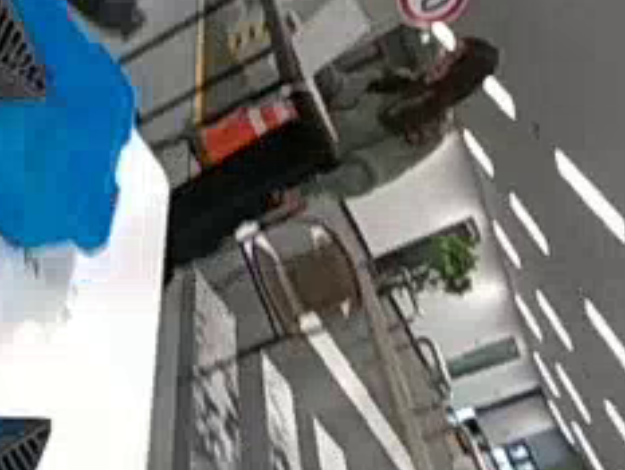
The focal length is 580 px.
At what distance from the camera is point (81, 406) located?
1.575 ft

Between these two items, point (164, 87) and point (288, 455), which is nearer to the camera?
point (288, 455)

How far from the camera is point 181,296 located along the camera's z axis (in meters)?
2.689

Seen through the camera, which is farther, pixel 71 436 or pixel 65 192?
pixel 65 192

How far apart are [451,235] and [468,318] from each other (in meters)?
0.979

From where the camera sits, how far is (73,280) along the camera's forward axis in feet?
1.802

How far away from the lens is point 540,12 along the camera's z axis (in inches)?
170.33

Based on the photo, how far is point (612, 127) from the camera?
4049 mm

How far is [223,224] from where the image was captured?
218.9 centimetres

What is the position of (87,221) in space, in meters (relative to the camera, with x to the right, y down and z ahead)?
(-0.204, -0.012, 0.509)

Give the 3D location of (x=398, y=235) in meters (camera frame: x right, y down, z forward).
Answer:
(0.980, 0.006, 6.975)

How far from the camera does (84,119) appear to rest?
2.063 ft

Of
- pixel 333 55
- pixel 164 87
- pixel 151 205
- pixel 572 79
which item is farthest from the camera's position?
pixel 572 79

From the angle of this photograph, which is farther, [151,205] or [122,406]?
[151,205]

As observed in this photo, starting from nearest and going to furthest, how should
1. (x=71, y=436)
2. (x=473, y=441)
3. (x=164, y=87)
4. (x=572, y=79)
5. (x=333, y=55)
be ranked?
(x=71, y=436) → (x=333, y=55) → (x=164, y=87) → (x=572, y=79) → (x=473, y=441)

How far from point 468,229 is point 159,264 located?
6.499 metres

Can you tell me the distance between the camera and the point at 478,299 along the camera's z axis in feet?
22.588

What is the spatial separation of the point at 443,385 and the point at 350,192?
5174 mm

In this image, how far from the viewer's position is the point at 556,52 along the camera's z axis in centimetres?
433.4

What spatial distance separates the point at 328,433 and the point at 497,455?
10.898 ft

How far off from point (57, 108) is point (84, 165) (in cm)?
9.9

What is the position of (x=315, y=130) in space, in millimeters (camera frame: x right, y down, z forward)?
(2, -320, 1813)

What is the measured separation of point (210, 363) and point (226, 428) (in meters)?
0.298
